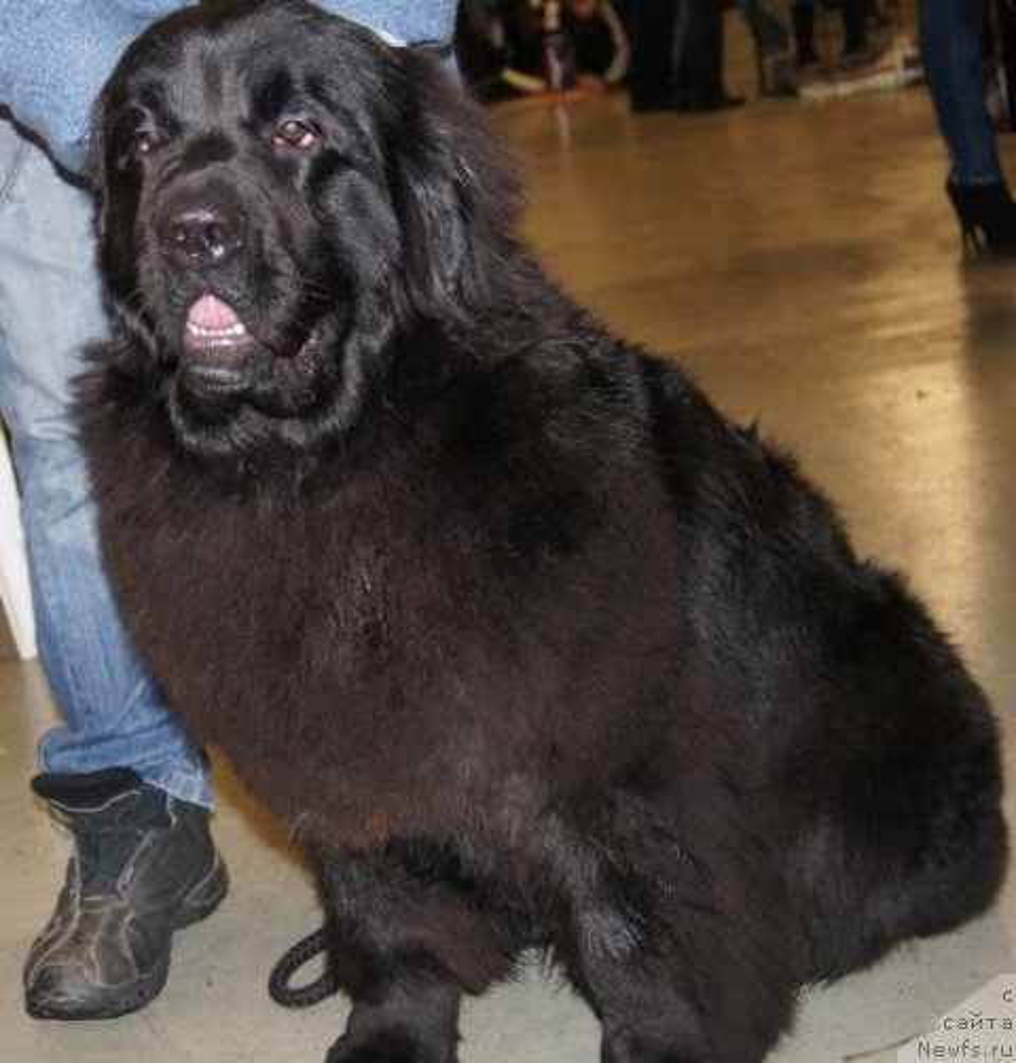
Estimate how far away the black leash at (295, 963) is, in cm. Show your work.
Endpoints: (312, 931), (311, 1007)
True size: about 11.3 cm
Apparent size = sqrt((312 - 311)^2 + (1007 - 931)^2) = 76 px
Focal length: about 1800 px
Depth = focal length * true size / apparent size = 1800 * 11.3 / 76 = 267.6 cm
